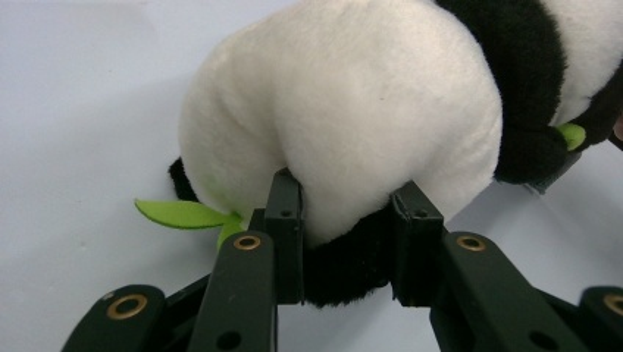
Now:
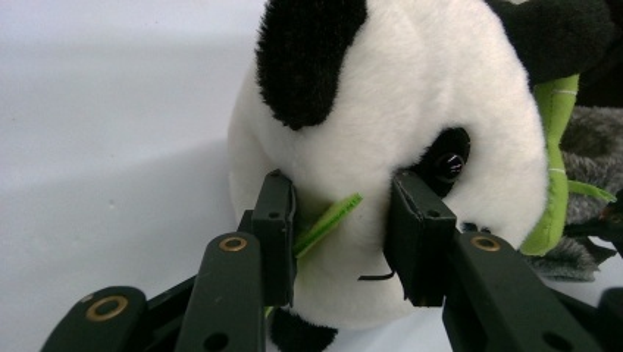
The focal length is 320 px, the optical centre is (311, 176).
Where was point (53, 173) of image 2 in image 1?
[24, 229]
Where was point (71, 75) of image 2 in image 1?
[33, 137]
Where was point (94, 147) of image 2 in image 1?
[62, 197]
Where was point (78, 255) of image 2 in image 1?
[55, 299]
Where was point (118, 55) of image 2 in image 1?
[76, 108]
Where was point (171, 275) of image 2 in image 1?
hidden
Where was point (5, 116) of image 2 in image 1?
out of view
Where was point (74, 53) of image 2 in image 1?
[34, 117]
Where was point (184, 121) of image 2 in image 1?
[147, 154]
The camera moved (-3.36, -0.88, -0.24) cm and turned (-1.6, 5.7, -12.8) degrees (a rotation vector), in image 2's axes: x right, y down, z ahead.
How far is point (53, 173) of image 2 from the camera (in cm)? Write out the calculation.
In image 1: (24, 229)
Lens distortion: small
Corrected for the turn = (24, 229) rotated by (1.6, -5.7, 12.8) degrees = (-43, 150)
Disparity in x = -43 - 53 = -96 px
Pixels from centre = -43 - 311 = -354 px
Depth = (focal length × move right - pixels from centre × move ahead) / disparity = (320 × (-3.36) - (-354) × (-0.24)) / (-96) = (-1075.2 - 84.96) / (-96) = -1160.16 / (-96) = 12.1 cm
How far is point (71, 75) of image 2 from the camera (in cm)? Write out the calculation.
In image 1: (33, 137)
Lens distortion: small
Corrected for the turn = (33, 137) rotated by (1.6, -5.7, 12.8) degrees = (-11, 53)
Disparity in x = -11 - 71 = -82 px
Pixels from centre = -11 - 311 = -322 px
Depth = (focal length × move right - pixels from centre × move ahead) / disparity = (320 × (-3.36) - (-322) × (-0.24)) / (-82) = (-1075.2 - 77.28) / (-82) = -1152.48 / (-82) = 14.1 cm
